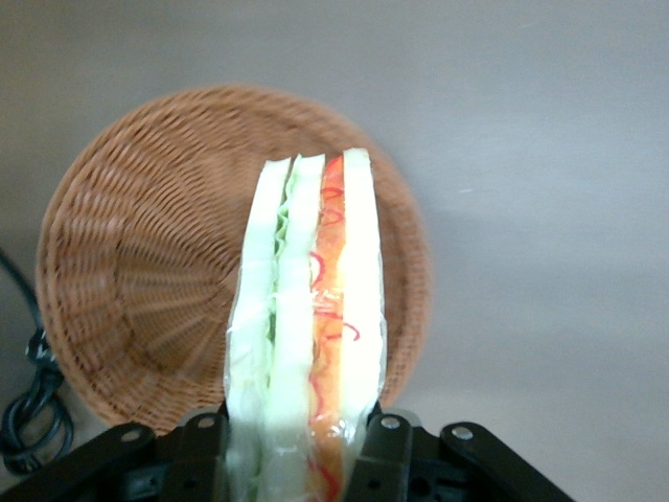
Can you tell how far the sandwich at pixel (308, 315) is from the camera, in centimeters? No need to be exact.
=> About 13 centimeters from the camera.
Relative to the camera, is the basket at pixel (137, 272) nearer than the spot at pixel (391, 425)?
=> No
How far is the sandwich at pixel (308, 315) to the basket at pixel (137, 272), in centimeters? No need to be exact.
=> Around 27 centimeters.
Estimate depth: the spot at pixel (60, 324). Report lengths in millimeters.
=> That's 305 millimeters.
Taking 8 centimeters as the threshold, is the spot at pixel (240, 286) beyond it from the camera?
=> Yes
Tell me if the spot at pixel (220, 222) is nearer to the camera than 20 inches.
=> Yes
